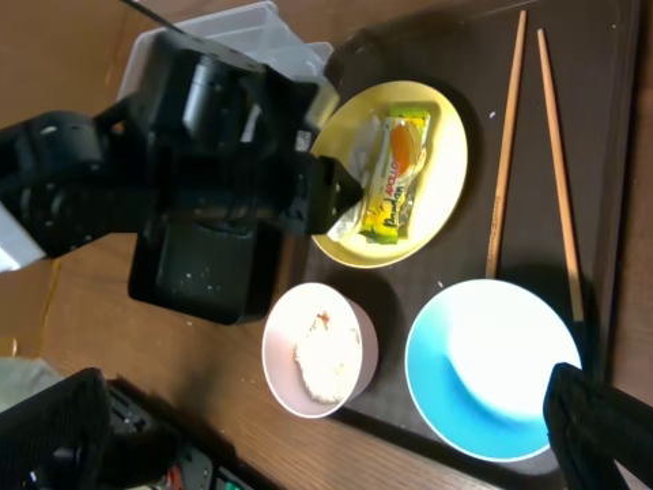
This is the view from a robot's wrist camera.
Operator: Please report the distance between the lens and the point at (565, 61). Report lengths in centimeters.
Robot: 35.0
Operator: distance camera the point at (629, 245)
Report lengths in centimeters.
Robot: 30.4
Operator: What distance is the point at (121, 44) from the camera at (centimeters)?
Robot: 95.1
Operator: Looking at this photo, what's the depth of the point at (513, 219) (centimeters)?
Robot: 35.4
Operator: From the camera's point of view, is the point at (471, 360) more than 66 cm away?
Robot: no
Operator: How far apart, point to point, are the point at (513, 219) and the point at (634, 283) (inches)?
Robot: 3.6
